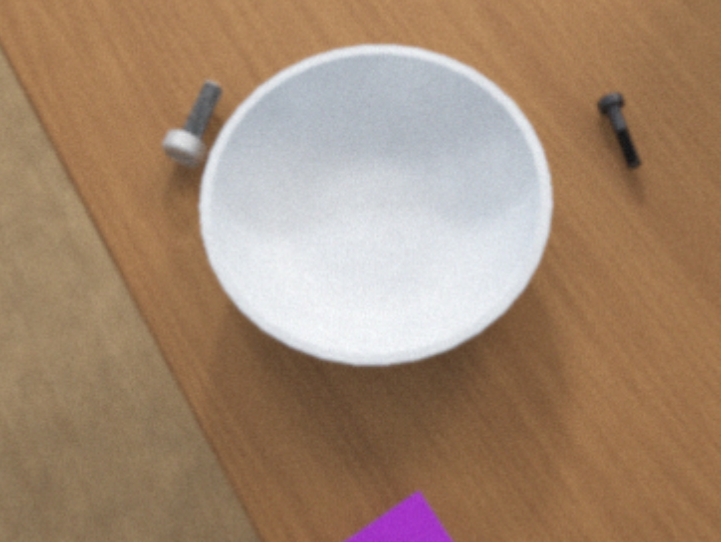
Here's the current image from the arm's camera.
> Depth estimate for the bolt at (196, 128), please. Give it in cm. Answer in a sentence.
From where the picture was taken, the bolt at (196, 128) is about 26.3 cm away.
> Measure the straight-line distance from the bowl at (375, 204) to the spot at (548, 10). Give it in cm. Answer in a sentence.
The Euclidean distance from the bowl at (375, 204) to the spot at (548, 10) measures 10.8 cm.
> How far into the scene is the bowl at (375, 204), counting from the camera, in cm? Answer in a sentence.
The bowl at (375, 204) has a depth from the camera of 25.5 cm.
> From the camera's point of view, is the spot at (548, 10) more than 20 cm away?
yes
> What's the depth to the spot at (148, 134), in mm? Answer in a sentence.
In this image, the depth of the spot at (148, 134) is roughly 275 mm.
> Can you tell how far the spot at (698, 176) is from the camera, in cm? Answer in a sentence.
From the viewpoint of this photo, the spot at (698, 176) is 25.6 cm away.
